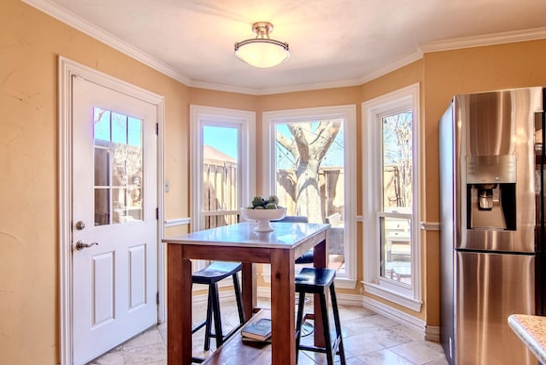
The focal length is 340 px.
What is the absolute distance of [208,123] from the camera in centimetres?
381

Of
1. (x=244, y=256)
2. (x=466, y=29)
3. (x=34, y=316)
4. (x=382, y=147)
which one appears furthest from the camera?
(x=382, y=147)

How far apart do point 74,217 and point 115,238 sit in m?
0.41

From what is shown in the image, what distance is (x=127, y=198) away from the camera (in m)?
2.82

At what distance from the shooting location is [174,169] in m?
3.42

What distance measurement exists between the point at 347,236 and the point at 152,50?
8.56 feet

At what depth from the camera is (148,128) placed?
3.04 meters

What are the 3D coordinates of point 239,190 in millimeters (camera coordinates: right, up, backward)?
(-388, -89, -3967)

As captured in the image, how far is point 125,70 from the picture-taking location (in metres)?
2.81

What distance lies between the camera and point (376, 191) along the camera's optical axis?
3.53m

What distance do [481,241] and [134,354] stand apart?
2558mm

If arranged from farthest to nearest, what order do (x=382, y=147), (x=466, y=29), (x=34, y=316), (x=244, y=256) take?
1. (x=382, y=147)
2. (x=466, y=29)
3. (x=34, y=316)
4. (x=244, y=256)

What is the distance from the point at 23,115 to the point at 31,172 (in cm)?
33

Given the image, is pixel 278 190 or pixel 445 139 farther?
pixel 278 190

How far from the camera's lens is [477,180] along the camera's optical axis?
6.69 ft

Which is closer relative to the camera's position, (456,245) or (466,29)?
(456,245)

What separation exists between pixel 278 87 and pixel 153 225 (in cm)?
203

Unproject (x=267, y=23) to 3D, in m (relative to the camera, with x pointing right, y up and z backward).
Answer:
(-0.03, 1.10, -2.38)

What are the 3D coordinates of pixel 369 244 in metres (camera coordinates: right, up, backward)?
(1.01, -0.65, -3.52)

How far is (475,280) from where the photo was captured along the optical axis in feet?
6.70

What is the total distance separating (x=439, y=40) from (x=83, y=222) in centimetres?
300

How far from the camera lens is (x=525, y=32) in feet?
8.30
